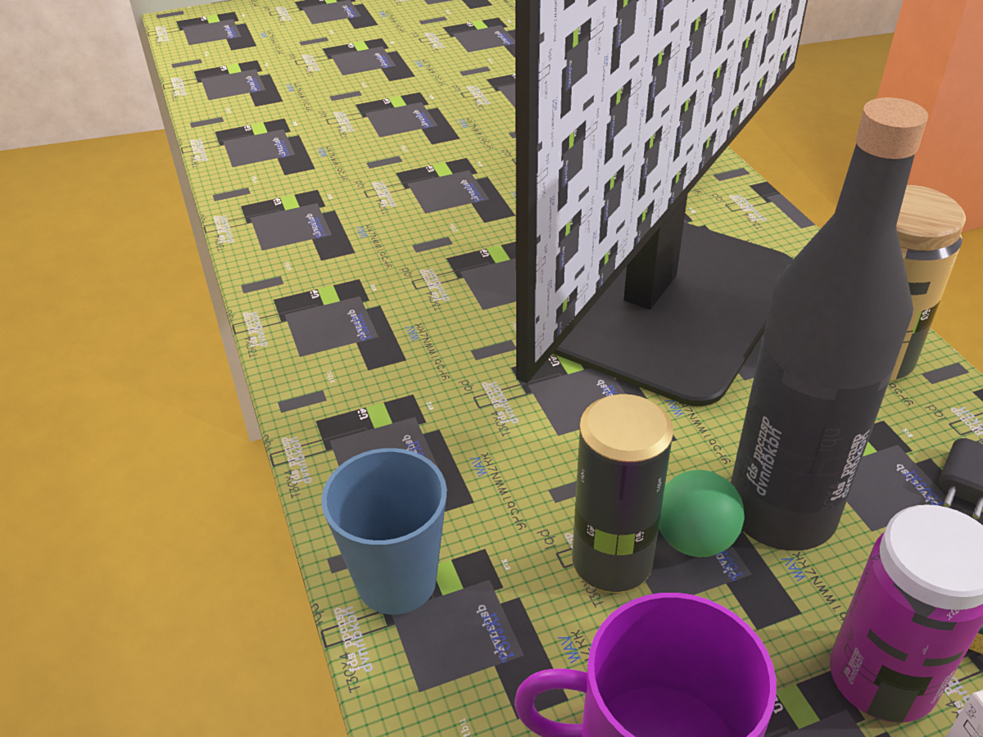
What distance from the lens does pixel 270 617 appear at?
5.268 ft

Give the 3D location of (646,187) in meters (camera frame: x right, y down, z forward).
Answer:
(0.108, -0.126, 0.678)

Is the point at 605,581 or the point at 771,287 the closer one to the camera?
the point at 605,581

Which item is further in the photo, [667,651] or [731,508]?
[731,508]

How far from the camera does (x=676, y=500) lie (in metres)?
0.622

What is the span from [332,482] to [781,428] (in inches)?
10.73

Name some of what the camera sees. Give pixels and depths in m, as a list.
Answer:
- bottle (831, 345): 0.532 m
- mug (664, 675): 0.567 m

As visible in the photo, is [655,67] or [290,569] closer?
[655,67]

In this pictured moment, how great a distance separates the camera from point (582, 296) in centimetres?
64.3

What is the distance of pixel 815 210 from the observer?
8.025 ft

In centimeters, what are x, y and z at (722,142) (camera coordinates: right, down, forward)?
(19.0, -18.6, 80.2)

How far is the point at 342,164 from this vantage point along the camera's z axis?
102.8 centimetres

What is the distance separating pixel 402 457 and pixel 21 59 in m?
2.482

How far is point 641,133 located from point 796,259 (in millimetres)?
145

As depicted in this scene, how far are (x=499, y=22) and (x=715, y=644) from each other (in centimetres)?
97.5

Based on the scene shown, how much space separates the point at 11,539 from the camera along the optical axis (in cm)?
173.4

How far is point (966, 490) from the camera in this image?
2.205 ft

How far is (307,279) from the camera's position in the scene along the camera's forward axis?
0.882 metres
